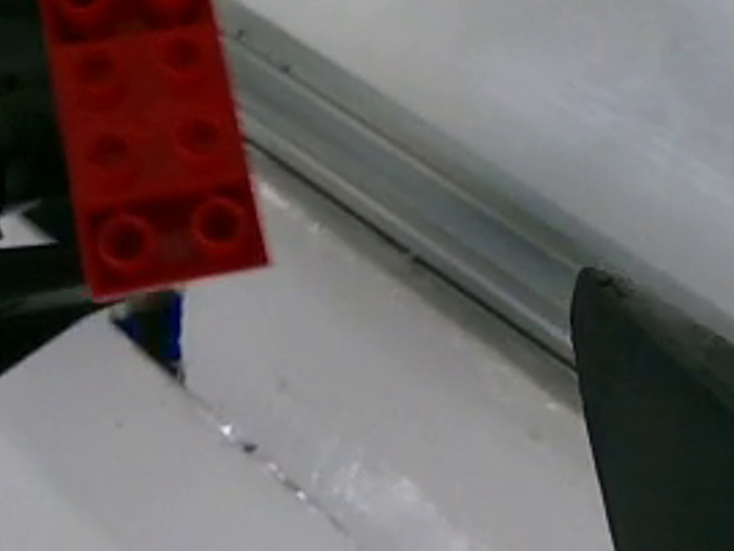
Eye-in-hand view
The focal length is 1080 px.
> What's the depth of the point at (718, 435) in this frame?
98mm
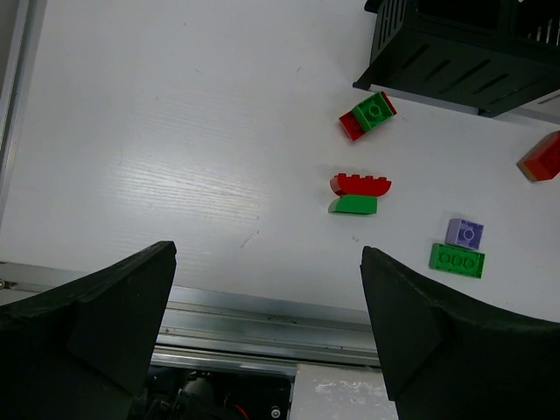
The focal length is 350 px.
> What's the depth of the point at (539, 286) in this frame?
435mm
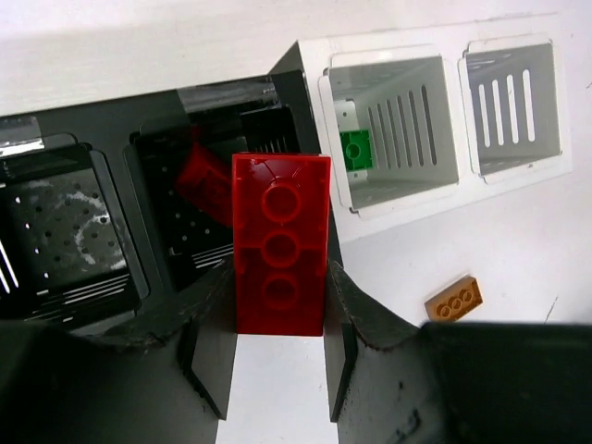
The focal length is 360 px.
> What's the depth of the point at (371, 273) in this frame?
355mm
